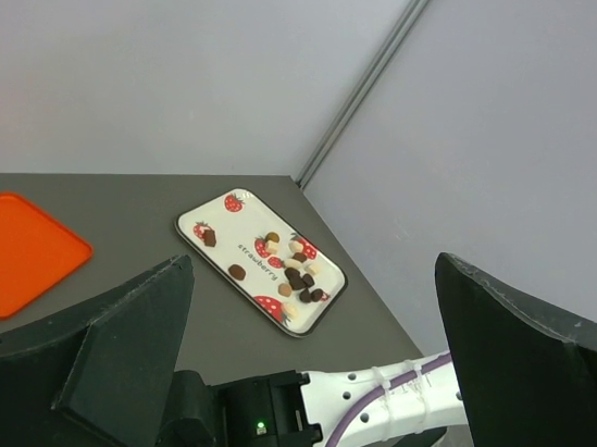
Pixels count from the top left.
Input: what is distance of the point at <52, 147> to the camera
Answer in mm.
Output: 763
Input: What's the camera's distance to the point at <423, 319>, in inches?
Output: 39.7
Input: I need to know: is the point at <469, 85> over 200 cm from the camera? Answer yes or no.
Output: no
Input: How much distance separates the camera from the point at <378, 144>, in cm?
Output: 106.7
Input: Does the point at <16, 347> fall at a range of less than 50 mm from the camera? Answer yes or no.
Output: no
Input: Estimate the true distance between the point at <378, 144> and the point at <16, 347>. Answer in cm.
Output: 105.0
